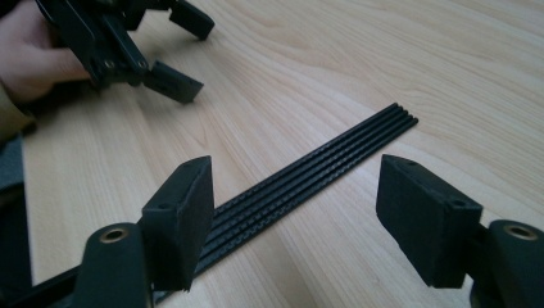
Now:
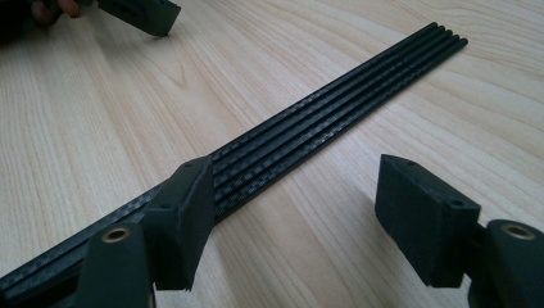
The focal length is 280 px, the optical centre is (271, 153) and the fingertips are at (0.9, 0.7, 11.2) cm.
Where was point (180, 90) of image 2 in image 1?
[202, 149]
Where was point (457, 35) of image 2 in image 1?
[411, 114]
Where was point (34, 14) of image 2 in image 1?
[92, 82]
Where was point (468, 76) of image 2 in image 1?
[417, 148]
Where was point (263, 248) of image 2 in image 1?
[260, 274]
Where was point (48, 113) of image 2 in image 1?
[104, 163]
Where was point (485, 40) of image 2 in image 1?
[432, 118]
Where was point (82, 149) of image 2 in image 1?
[130, 193]
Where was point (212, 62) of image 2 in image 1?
[227, 126]
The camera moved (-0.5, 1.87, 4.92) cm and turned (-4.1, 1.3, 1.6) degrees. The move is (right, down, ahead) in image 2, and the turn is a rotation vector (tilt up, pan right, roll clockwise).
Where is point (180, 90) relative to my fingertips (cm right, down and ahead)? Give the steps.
Same point in image 1: (202, 149)
Lens distortion: small
With the camera's turn undone = (202, 149) rotated by (4.1, -1.3, -1.6) degrees = (195, 131)
Shift in y = 131 - 90 = 41 px
Pixels from centre = 131 - 153 = -22 px
Depth = (focal length × move down - pixels from centre × move ahead) / shift = (280 × 1.87 - (-22) × 4.92) / 41 = (523.6 - (-108.24)) / 41 = 631.84 / 41 = 15.4 cm
Right of the camera = (x - centre x) × depth / focal length = (180 - 271) × 15.4 / 280 = -5.0 cm
Down from the camera = (y - centre y) × depth / focal length = (90 - 153) × 15.4 / 280 = -3.5 cm
From the fingertips = (right, down, depth) - fingertips = (-5.0, -3.5, 15.4) - (0.9, 0.7, 11.2) = (-5.9, -4.2, 4.2) cm
Would closing now pinch that exact spot? no
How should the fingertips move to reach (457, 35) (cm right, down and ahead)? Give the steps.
Same point in image 1: (411, 114)
Lens distortion: small
With the camera's turn undone = (411, 114) rotated by (4.1, -1.3, -1.6) degrees = (403, 90)
Shift in y = 90 - 35 = 55 px
Pixels from centre = 90 - 153 = -63 px
Depth = (focal length × move down - pixels from centre × move ahead) / shift = (280 × 1.87 - (-63) × 4.92) / 55 = (523.6 - (-309.96)) / 55 = 833.56 / 55 = 15.2 cm
Right of the camera = (x - centre x) × depth / focal length = (457 - 271) × 15.2 / 280 = 10.1 cm
Down from the camera = (y - centre y) × depth / focal length = (35 - 153) × 15.2 / 280 = -6.4 cm
From the fingertips = (right, down, depth) - fingertips = (10.1, -6.4, 15.2) - (0.9, 0.7, 11.2) = (9.2, -7.1, 4.0) cm
Would closing now pinch that exact spot? no
